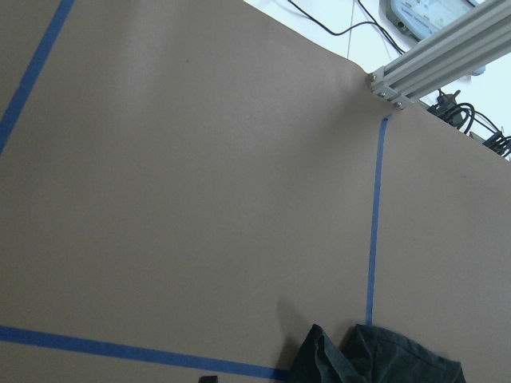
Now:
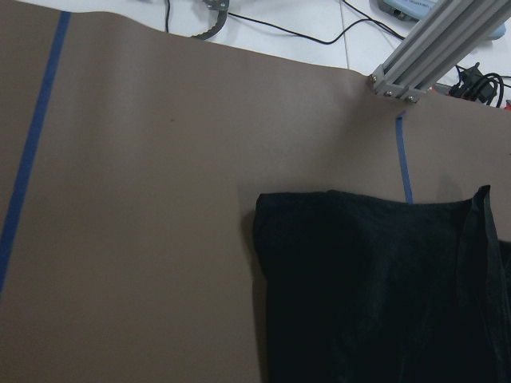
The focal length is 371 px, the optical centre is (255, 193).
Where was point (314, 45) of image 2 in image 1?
[323, 33]
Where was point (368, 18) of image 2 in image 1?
[374, 22]
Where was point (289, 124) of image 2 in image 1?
[292, 97]
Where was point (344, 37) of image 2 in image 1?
[350, 33]
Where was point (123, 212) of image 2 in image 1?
[126, 135]
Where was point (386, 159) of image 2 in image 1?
[366, 152]
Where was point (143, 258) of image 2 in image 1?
[137, 182]
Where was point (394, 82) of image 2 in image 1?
[390, 85]
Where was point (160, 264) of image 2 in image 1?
[152, 192]
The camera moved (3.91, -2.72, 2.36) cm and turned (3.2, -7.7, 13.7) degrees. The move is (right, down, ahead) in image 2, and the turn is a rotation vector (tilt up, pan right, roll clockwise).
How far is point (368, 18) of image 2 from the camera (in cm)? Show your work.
In image 1: (374, 22)
Lens distortion: small
With the camera's turn undone = (374, 22) rotated by (-3.2, 7.7, -13.7) degrees = (384, 10)
Disparity in x = 384 − 368 = 16 px
Pixels from centre = 384 − 255 = 129 px
Depth = (focal length × move right − pixels from centre × move ahead) / disparity = (371 × 3.91 − 129 × 2.36) / 16 = (1450.61 − 304.44) / 16 = 1146.17 / 16 = 71.6 cm
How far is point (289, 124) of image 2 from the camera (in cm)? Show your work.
In image 1: (292, 97)
Lens distortion: small
With the camera's turn undone = (292, 97) rotated by (-3.2, 7.7, -13.7) degrees = (320, 105)
Disparity in x = 320 − 289 = 31 px
Pixels from centre = 320 − 255 = 65 px
Depth = (focal length × move right − pixels from centre × move ahead) / disparity = (371 × 3.91 − 65 × 2.36) / 31 = (1450.61 − 153.4) / 31 = 1297.21 / 31 = 41.8 cm
